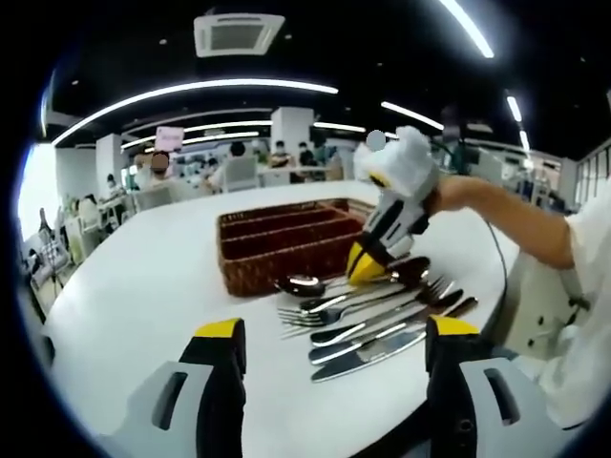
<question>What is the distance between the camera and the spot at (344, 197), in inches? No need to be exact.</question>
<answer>22 in.</answer>
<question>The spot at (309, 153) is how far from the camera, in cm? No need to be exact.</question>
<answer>357 cm.</answer>
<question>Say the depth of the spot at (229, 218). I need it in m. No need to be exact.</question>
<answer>0.43 m.</answer>
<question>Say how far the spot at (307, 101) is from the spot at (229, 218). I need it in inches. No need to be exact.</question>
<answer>174 in.</answer>
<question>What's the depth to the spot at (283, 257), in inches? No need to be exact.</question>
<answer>10 in.</answer>
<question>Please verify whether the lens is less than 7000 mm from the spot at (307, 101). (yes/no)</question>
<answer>Yes.</answer>
